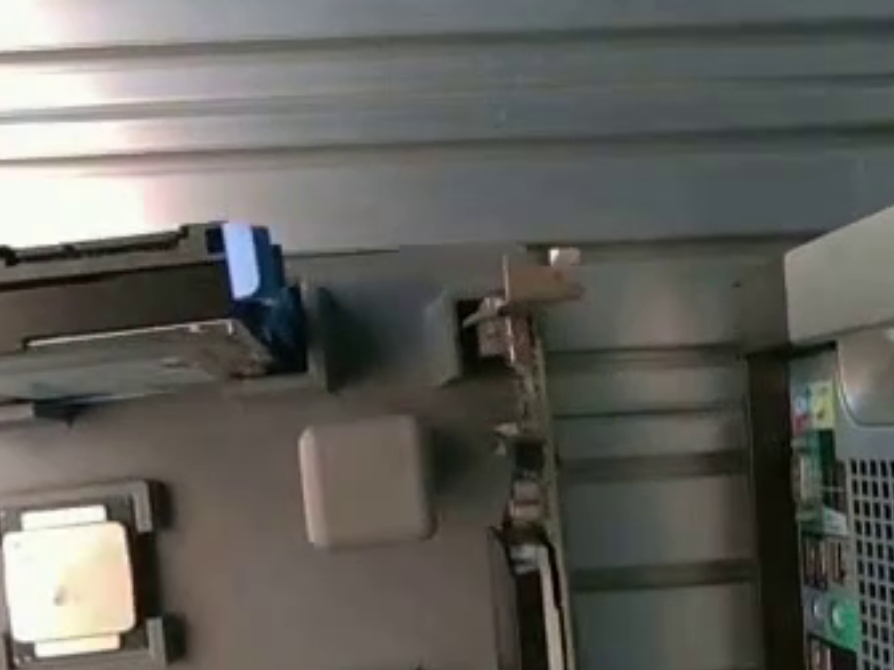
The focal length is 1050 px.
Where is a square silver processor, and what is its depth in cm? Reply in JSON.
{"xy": [70, 599], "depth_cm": 35.3}
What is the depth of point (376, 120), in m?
0.385
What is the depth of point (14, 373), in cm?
26.0
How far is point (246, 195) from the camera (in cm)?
38.3
